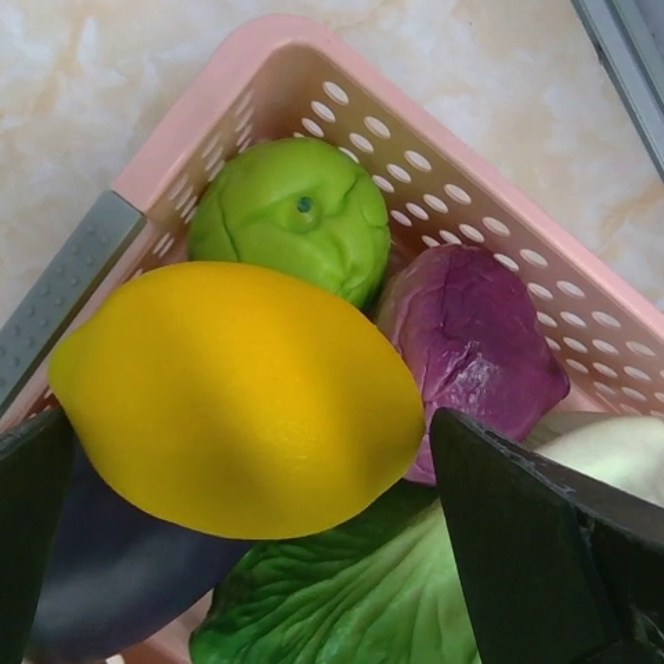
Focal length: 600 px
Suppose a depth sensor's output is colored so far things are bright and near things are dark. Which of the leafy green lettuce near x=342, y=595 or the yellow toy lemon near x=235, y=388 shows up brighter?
the leafy green lettuce
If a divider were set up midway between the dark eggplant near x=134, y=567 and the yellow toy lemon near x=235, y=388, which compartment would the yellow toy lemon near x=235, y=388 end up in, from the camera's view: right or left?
right
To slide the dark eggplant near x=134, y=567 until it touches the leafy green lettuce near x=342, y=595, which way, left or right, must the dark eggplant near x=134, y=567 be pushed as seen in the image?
right
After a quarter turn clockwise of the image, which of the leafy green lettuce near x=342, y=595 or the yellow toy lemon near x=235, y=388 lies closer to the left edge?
the leafy green lettuce
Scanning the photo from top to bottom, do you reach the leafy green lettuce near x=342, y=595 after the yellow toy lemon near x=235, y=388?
yes
